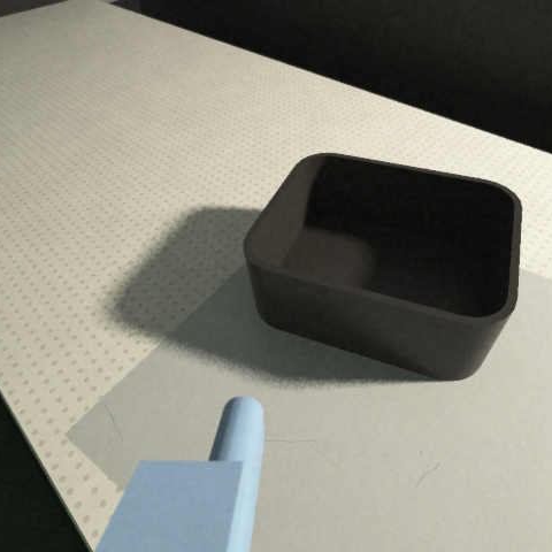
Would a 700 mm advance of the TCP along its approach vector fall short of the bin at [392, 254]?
No
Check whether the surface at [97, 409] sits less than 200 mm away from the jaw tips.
No
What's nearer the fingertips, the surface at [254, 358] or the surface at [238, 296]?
The surface at [254, 358]
